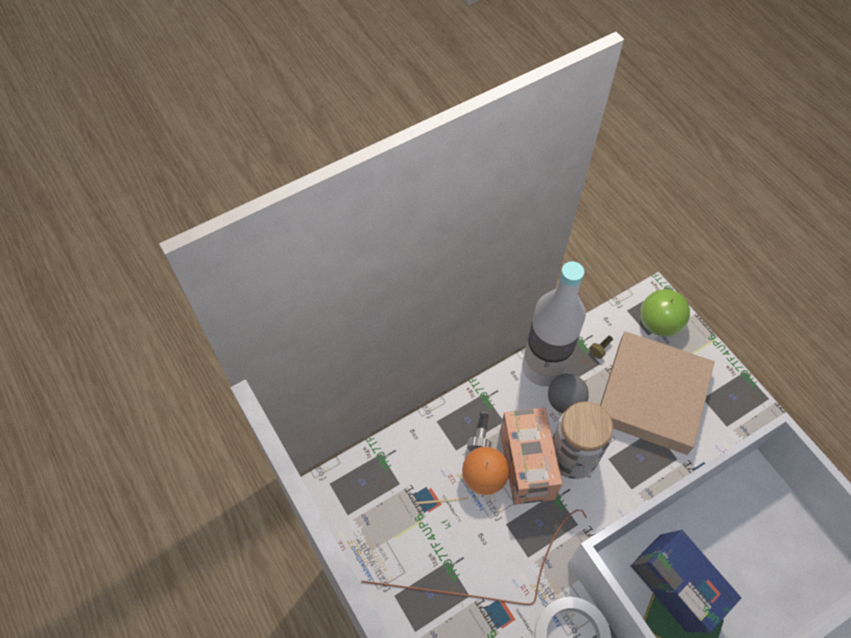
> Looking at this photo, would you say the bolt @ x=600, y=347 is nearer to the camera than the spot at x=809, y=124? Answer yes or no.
Yes
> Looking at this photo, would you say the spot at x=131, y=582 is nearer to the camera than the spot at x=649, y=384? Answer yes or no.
No
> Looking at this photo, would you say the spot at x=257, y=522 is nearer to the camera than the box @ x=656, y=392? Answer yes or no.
No
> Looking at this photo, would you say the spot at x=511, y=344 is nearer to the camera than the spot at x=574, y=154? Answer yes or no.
No
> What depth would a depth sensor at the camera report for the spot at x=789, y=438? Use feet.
3.9ft
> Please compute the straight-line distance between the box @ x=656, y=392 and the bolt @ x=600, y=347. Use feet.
0.4ft
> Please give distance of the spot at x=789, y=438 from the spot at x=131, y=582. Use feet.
4.6ft
